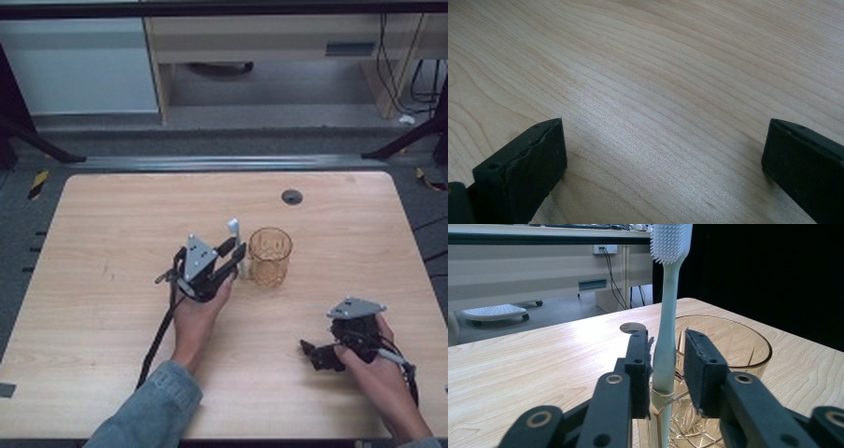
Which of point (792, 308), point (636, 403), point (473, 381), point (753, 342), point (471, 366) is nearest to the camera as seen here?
point (636, 403)

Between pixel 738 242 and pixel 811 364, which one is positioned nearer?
pixel 811 364

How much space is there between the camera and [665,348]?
101mm

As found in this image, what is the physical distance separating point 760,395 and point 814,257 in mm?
1143

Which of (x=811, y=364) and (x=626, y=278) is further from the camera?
(x=626, y=278)

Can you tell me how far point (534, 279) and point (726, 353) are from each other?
1359 millimetres

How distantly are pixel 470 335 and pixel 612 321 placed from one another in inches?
63.26

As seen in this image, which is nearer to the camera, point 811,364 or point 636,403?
point 636,403

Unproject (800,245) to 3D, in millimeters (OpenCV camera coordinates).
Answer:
(704, -412, 917)

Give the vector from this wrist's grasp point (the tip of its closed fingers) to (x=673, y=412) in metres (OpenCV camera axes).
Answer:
(0.007, 0.039, 0.008)

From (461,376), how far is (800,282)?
121.7 centimetres

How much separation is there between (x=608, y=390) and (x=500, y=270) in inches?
54.52

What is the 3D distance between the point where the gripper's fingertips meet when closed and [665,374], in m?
0.016

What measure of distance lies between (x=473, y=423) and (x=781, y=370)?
0.366 m

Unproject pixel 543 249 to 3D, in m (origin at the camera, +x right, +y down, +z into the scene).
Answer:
(-0.612, -0.517, 1.203)

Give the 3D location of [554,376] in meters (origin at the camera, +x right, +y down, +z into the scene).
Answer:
(-0.113, 0.050, 0.250)

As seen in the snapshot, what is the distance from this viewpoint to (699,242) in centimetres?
141.6

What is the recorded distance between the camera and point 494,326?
1609 millimetres

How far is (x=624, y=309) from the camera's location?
5.650ft

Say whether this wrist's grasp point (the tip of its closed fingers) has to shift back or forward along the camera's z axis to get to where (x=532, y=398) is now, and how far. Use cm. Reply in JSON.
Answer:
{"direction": "forward", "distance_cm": 10.5}

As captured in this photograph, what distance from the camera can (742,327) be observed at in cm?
16.5

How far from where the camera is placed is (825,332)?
2.974 feet

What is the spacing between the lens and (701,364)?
0.257ft

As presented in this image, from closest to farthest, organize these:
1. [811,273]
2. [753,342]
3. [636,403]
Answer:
[636,403] < [753,342] < [811,273]

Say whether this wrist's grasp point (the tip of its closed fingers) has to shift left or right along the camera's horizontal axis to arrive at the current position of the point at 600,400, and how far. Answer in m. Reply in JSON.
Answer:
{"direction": "left", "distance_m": 0.023}

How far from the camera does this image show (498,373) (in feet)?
0.823

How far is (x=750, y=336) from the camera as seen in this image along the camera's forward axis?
16.0 cm
